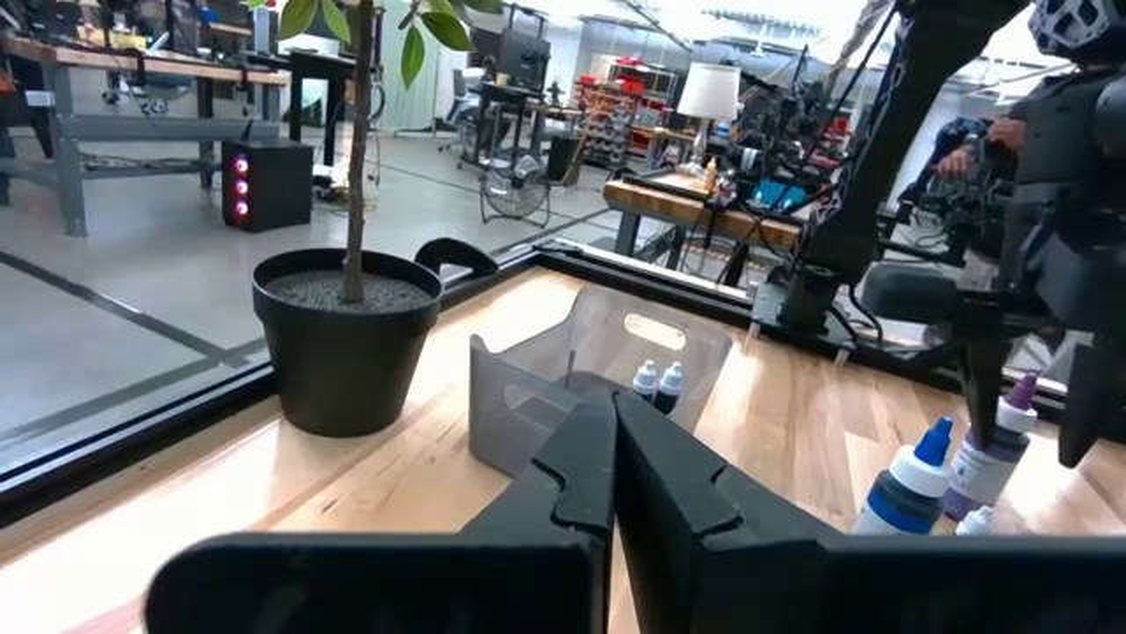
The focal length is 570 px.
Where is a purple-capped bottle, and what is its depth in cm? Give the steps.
Pixel: (982, 465)
Edge pixels: (953, 518), (1033, 375)
Apparent size = sqrt((1033 - 953)**2 + (518 - 375)**2) = 164 px
Actual size ~ 12.2 cm
Distance = focal length * actual size / apparent size = 570 * 12.2 / 164 = 42.4 cm
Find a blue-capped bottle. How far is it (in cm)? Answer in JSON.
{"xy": [901, 511], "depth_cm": 30.6}
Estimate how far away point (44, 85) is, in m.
2.329
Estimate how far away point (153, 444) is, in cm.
33.0
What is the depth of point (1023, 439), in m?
0.405
